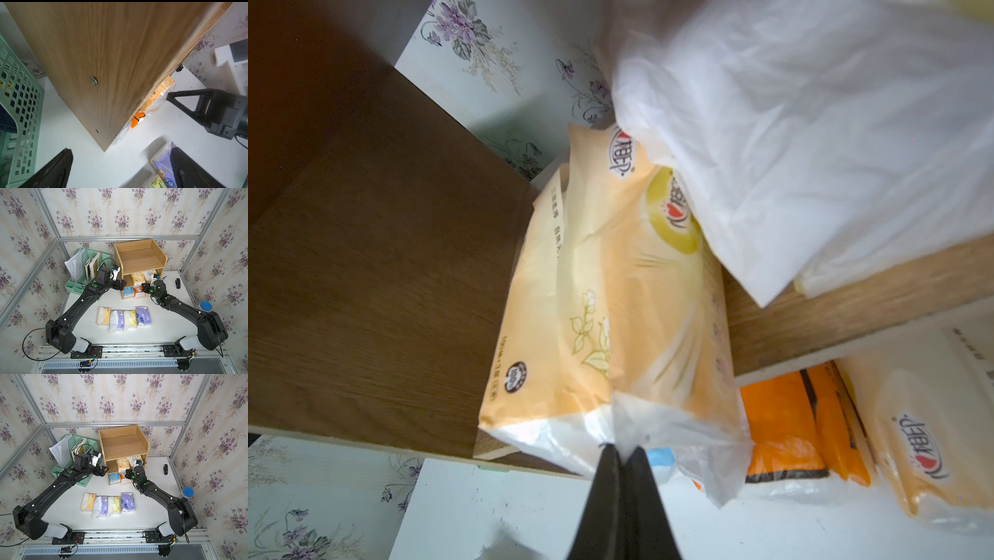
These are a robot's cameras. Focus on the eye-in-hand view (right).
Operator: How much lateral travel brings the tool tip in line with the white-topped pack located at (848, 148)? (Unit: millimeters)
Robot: Right 51 millimeters
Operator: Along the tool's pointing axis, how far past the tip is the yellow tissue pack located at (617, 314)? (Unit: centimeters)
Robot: Around 1.8 centimeters
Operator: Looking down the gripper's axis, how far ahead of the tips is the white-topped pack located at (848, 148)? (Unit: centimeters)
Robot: Around 1.4 centimeters
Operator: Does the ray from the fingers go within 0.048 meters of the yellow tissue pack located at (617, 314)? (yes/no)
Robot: Yes
